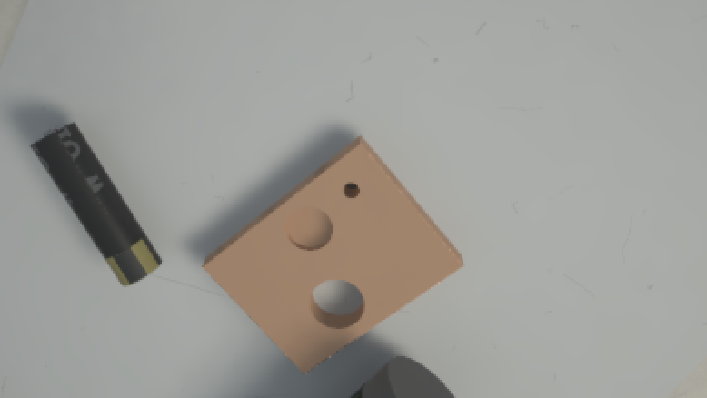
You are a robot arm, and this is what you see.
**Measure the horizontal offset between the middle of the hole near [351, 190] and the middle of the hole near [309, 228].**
roughly 0.9 inches

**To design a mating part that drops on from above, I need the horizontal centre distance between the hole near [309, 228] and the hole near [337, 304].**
roughly 1.3 inches

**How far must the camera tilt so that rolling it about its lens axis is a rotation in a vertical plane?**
roughly 70°

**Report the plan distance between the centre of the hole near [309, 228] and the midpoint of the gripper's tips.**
roughly 0.4 inches

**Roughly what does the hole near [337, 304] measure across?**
roughly 0.9 inches

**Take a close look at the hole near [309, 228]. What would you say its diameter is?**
roughly 0.7 inches

